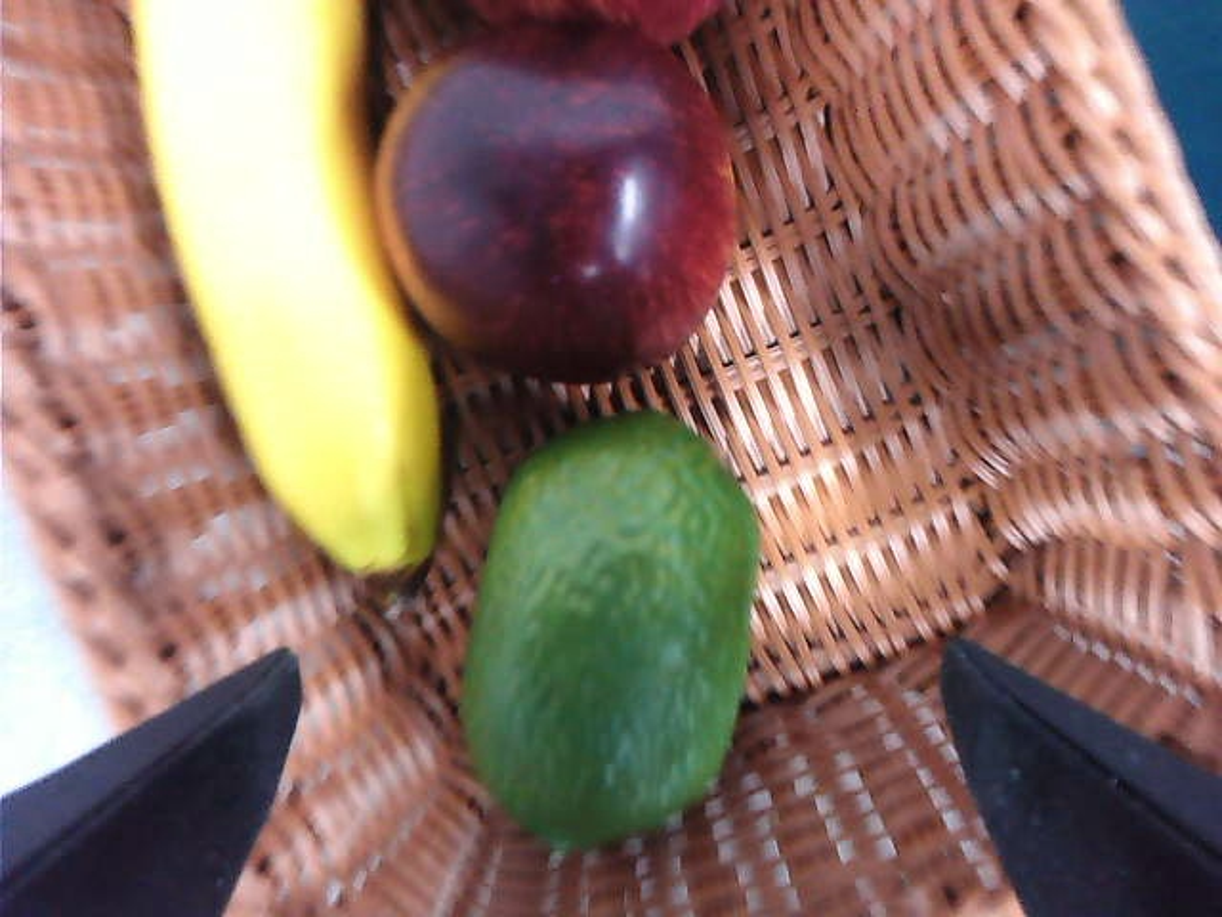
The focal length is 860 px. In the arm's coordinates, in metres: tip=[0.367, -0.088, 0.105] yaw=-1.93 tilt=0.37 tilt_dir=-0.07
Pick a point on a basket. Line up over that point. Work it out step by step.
Basket: at (898, 383)
Going straight down, the gripper lands at: (643, 641)
Offset right in the image ≈ 0.050 m
Offset up in the image ≈ 0.046 m
Image right, in the arm's axes = (cos(yaw), sin(yaw)) = (cos(-1.93), sin(-1.93)) = (-0.352, -0.936)
Image up, in the arm's axes = (-sin(yaw), cos(yaw)) = (0.936, -0.352)
Move = offset right × image right + offset up × image up = 0.050 × (-0.352, -0.936) + 0.046 × (0.936, -0.352) = (0.025, -0.063) m
Goal = tip + move = (0.367, -0.088) + (0.025, -0.063) = (0.392, -0.151) m
Distance to move = √(0.025² + (-0.063)²) = 0.068 m
Lined up to begin with (within 0.02 m)? 0.068 ≥ 0.02, so no
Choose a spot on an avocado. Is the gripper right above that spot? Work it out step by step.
Avocado: at (611, 633)
Going straight down, the gripper lands at: (643, 641)
Offset right in the image ≈ -0.006 m
Offset up in the image ≈ 0.001 m
Image right, in the arm's axes = (cos(yaw), sin(yaw)) = (cos(-1.93), sin(-1.93)) = (-0.352, -0.936)
Image up, in the arm's axes = (-sin(yaw), cos(yaw)) = (0.936, -0.352)
Move = offset right × image right + offset up × image up = -0.006 × (-0.352, -0.936) + 0.001 × (0.936, -0.352) = (0.003, 0.005) m
Goal = tip + move = (0.367, -0.088) + (0.003, 0.005) = (0.370, -0.083) m
Distance to move = √(0.003² + 0.005²) = 0.006 m
Lined up (within 0.02 m)? 0.006 < 0.02, so yes
